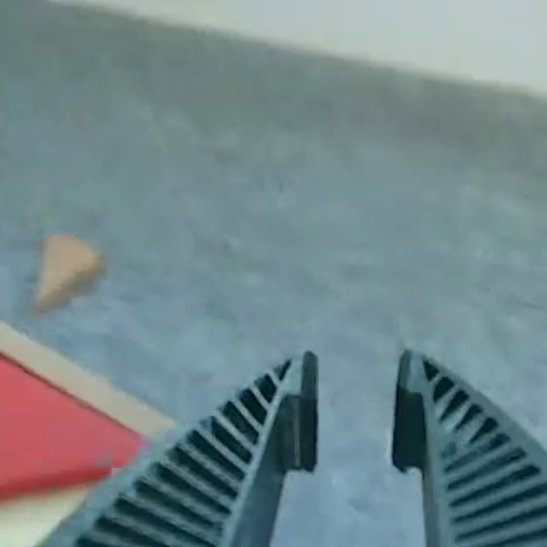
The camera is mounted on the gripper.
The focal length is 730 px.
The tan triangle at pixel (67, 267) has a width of 2.1 centimeters.
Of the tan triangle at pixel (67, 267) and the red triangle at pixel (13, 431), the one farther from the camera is the tan triangle.
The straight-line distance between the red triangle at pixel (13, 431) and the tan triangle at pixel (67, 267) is 8.1 centimeters.
